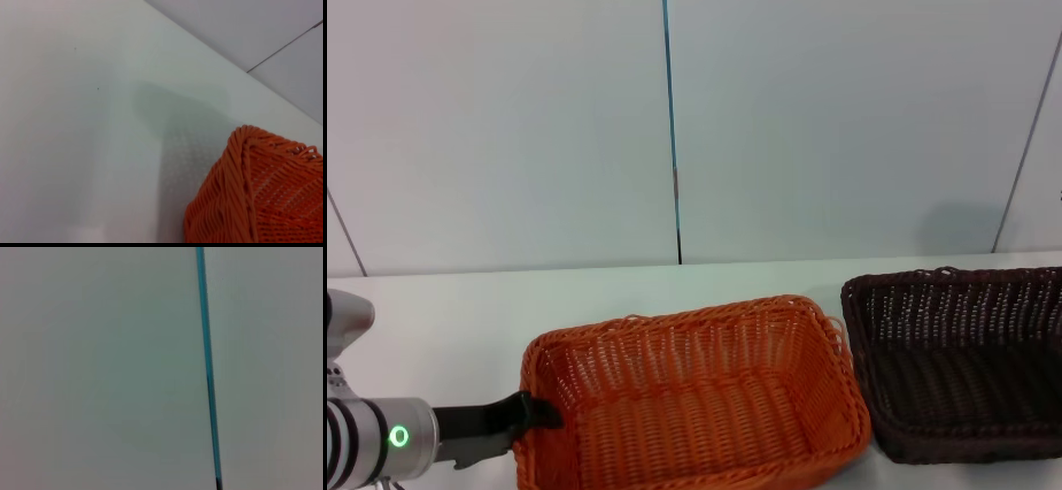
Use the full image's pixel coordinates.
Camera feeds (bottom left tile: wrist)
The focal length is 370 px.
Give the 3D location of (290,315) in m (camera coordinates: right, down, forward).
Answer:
(0.114, -0.047, 0.333)

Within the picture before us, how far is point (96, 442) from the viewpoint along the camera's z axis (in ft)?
1.20

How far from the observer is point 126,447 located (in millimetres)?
366

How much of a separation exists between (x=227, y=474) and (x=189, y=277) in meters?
0.20

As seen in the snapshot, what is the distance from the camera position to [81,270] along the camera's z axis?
32.7cm

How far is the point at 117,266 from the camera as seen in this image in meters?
0.33

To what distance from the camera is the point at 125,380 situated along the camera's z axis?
35.0cm

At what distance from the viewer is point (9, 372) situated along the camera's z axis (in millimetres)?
347

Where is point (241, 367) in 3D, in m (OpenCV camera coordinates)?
(0.074, -0.001, 0.347)

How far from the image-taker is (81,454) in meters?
0.37

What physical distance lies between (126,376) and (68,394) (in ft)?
0.19

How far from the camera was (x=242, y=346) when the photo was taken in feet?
1.12

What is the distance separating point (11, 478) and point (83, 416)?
96 millimetres

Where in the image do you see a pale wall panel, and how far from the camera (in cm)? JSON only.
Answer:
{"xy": [87, 370], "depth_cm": 34.8}

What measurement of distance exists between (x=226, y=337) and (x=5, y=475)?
0.25 meters
